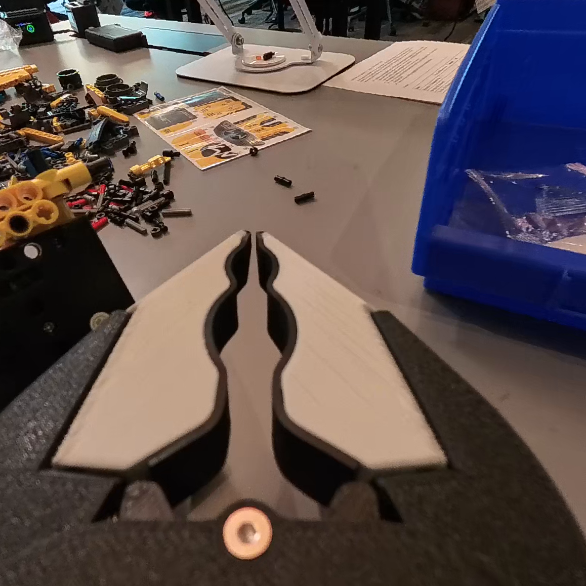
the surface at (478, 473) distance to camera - 68 millimetres
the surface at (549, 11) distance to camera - 349 millimetres
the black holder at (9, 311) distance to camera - 120 millimetres
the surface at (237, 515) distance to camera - 59 millimetres
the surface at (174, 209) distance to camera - 312 millimetres
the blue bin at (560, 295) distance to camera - 195 millimetres
